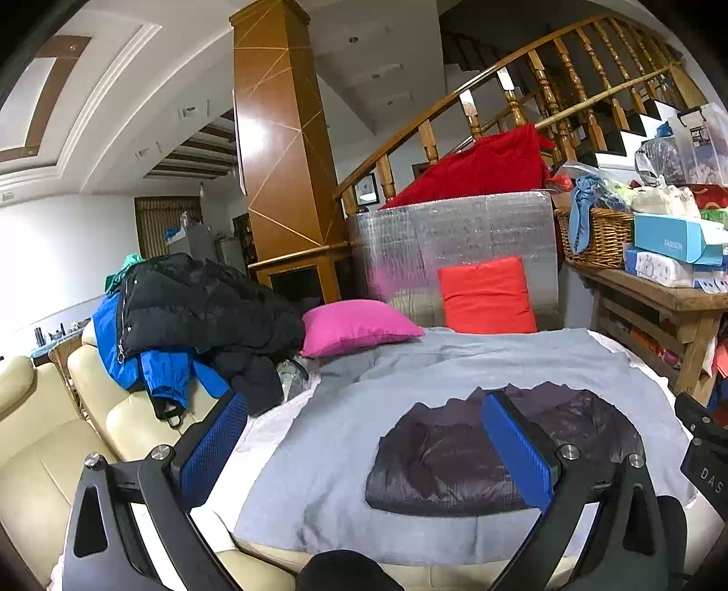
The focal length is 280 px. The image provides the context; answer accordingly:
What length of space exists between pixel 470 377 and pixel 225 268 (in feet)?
2.841

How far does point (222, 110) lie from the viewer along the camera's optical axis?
2.114 m

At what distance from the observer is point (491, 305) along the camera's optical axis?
105.9 cm

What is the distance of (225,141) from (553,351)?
4.230 m

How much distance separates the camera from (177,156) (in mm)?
2781

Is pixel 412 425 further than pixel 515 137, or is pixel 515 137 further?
pixel 515 137

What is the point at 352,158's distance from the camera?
401.8cm

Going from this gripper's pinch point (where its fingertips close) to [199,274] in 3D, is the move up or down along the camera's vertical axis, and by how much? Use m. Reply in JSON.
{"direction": "up", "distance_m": 0.146}

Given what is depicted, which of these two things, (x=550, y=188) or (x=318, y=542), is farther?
(x=550, y=188)

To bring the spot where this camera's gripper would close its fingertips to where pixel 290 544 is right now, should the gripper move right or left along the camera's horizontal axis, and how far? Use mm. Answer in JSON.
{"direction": "left", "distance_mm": 127}

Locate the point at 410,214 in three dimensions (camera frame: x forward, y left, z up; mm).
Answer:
(1200, -213, 441)

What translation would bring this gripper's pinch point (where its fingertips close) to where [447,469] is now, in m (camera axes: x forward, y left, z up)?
(0.258, -0.137, -0.222)

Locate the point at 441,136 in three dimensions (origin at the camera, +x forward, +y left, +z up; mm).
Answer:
(3491, -1184, 2651)

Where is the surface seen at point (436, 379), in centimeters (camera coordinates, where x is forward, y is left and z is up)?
(77.3, -21.2, -19.4)

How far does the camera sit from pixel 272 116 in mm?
1032

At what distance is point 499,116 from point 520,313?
205.2 cm

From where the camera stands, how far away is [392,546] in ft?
1.042

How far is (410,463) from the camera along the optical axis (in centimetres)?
41.5

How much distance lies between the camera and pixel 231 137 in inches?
116.85

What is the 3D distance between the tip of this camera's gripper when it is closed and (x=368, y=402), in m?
0.642

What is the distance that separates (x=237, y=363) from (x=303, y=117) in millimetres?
1119

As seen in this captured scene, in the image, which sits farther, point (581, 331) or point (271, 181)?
point (271, 181)

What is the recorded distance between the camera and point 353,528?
36.5cm

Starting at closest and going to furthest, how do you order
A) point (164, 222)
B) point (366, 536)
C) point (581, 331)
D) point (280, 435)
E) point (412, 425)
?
1. point (366, 536)
2. point (412, 425)
3. point (280, 435)
4. point (581, 331)
5. point (164, 222)

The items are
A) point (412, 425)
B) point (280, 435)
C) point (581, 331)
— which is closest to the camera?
point (412, 425)

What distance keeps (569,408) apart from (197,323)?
89.0cm

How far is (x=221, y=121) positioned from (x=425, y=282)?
326.0 centimetres
